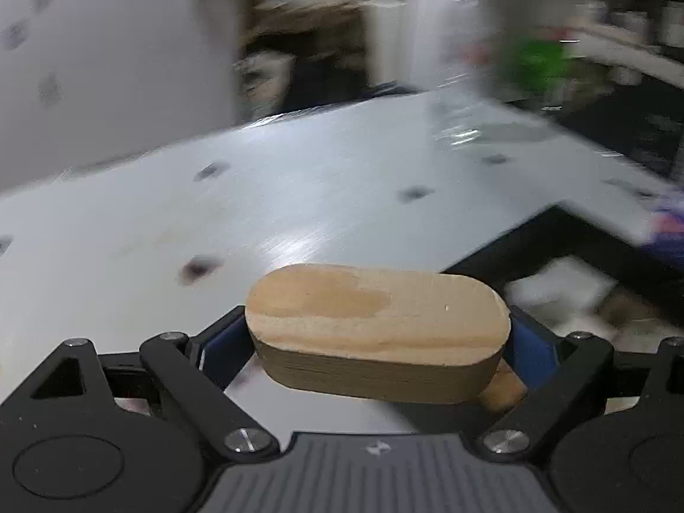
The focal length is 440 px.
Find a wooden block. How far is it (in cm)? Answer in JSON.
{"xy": [379, 335], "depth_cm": 10.8}
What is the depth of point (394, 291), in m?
0.120
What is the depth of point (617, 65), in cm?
141.9
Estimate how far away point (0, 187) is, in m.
0.838
